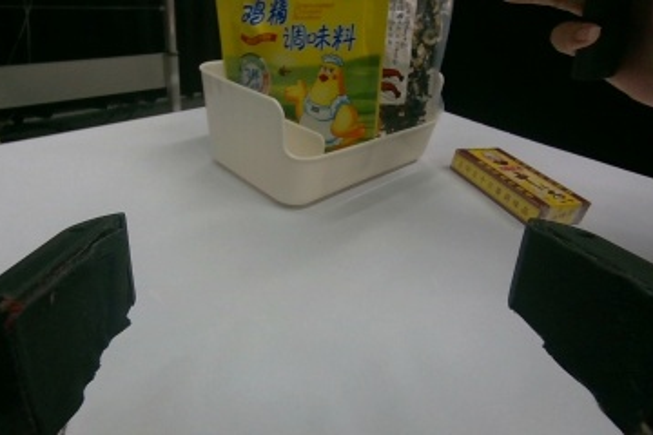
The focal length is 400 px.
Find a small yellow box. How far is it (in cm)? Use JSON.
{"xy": [526, 193], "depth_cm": 35.3}
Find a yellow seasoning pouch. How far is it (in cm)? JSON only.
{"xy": [302, 46], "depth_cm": 32.3}
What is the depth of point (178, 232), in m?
0.295
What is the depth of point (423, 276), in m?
0.278
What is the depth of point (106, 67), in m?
1.617
